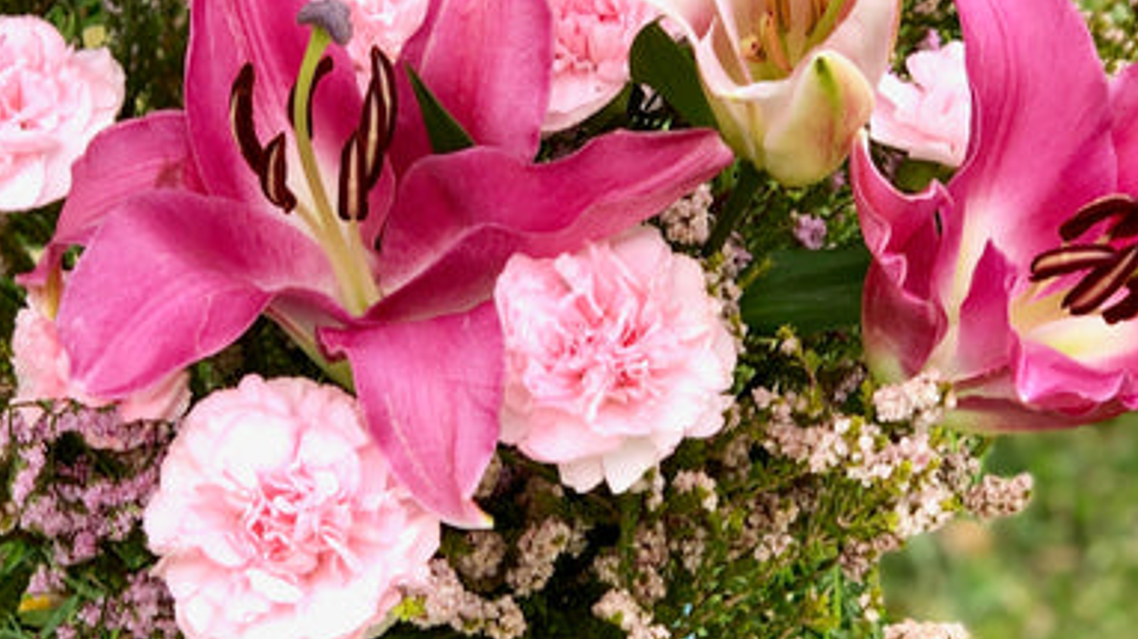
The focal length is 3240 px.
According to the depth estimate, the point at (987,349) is 71.1 cm from the camera.
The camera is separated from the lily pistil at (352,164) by 69.9 cm.
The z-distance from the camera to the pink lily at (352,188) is 70.3 cm.
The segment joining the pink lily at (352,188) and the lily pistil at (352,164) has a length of 0.6 cm.
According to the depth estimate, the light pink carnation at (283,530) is 69.0 cm from the camera.
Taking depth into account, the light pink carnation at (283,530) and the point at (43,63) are 12.0 cm apart.
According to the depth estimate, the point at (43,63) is 72.1 cm from the camera.
